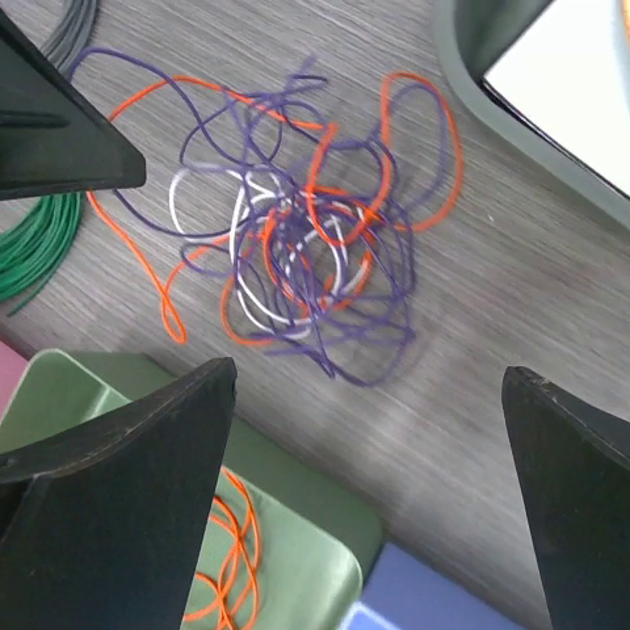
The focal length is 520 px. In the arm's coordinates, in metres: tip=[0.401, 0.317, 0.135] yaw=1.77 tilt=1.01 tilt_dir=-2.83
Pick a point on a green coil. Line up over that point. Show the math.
Green coil: at (16, 261)
Where the gripper would land: (413, 378)
Offset right in the image ≈ -0.238 m
Offset up in the image ≈ 0.069 m
Image right, in the arm's axes = (cos(yaw), sin(yaw)) = (cos(1.77), sin(1.77)) = (-0.198, 0.980)
Image up, in the arm's axes = (-sin(yaw), cos(yaw)) = (-0.980, -0.198)
Move = offset right × image right + offset up × image up = -0.238 × (-0.198, 0.980) + 0.069 × (-0.980, -0.198) = (-0.020, -0.247) m
Goal = tip + move = (0.401, 0.317) + (-0.020, -0.247) = (0.381, 0.070) m
Length of the move = √((-0.020)² + (-0.247)²) = 0.248 m
Lined up before moving (within 0.02 m)? 0.248 ≥ 0.02, so no
